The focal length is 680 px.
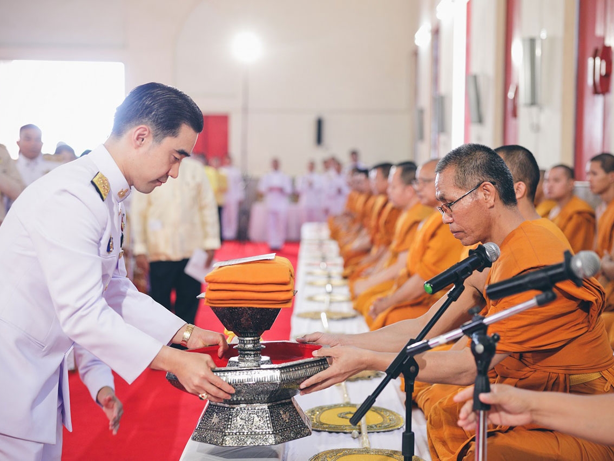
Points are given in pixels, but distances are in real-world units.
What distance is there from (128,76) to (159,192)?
10577 millimetres

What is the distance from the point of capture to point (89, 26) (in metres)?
15.1

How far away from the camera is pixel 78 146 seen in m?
12.6

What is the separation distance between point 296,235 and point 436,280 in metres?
13.9

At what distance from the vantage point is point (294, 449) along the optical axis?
2.32 meters

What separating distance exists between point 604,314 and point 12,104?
13355 millimetres

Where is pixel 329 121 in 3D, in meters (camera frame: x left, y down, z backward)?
(-0.54, -2.60, -16.21)

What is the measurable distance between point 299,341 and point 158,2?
48.0ft

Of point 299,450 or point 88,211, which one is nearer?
point 88,211

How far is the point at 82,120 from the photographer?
43.9 feet

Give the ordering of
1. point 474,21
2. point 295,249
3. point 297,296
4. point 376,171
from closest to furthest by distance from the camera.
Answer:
point 297,296, point 376,171, point 474,21, point 295,249

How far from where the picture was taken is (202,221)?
554 cm

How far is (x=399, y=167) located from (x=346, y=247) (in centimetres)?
260

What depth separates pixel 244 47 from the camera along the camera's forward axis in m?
15.8

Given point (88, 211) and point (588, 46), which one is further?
point (588, 46)

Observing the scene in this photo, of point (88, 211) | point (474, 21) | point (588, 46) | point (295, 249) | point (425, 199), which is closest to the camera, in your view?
point (88, 211)

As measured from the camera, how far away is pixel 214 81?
1602 cm

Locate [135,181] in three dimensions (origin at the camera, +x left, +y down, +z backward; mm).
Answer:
(469, -135, -1879)

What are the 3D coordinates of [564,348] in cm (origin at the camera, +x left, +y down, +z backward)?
(-74, 34, -195)

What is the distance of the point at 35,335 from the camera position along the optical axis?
5.65ft

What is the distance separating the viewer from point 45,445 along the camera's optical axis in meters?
1.82

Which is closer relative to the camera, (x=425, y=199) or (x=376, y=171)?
(x=425, y=199)

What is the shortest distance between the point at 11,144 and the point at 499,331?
1475cm
